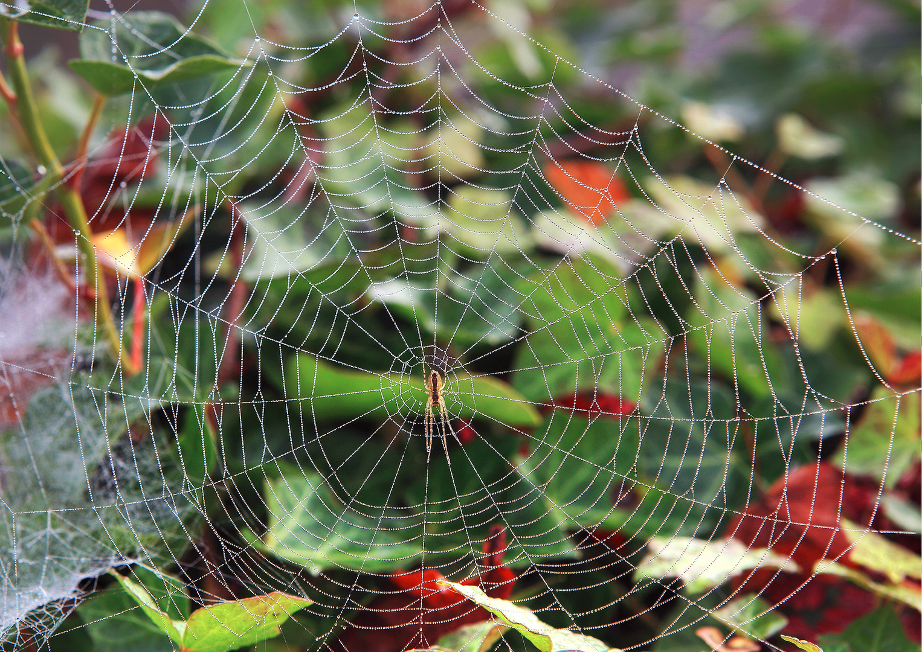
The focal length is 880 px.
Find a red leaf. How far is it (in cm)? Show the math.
Location: (597, 404)
Endpoints: (554, 401), (636, 408)
Span in the image = √((636 − 554)² + (408 − 401)²) = 82 px
Real span ≈ 2.5 cm
Depth = focal length × real span / span in the image = 880 × 2.5 / 82 = 26.8 cm
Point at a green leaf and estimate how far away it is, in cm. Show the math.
Location: (400, 394)
Endpoints: (287, 385), (536, 411)
Span in the image = √((536 − 287)² + (411 − 385)²) = 250 px
Real span ≈ 7.2 cm
Depth = focal length × real span / span in the image = 880 × 7.2 / 250 = 25.3 cm
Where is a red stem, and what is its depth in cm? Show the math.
Location: (138, 323)
Endpoints: (136, 368), (140, 276)
Span in the image = √((140 − 136)² + (368 − 276)²) = 92 px
Real span ≈ 2.7 cm
Depth = focal length × real span / span in the image = 880 × 2.7 / 92 = 25.8 cm
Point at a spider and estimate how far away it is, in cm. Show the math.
Location: (431, 406)
Endpoints: (428, 459), (434, 369)
Span in the image = √((434 − 428)² + (459 − 369)²) = 90 px
Real span ≈ 2.8 cm
Depth = focal length × real span / span in the image = 880 × 2.8 / 90 = 27.4 cm
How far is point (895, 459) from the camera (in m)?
0.26
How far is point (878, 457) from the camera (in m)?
0.26
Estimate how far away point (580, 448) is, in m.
0.26
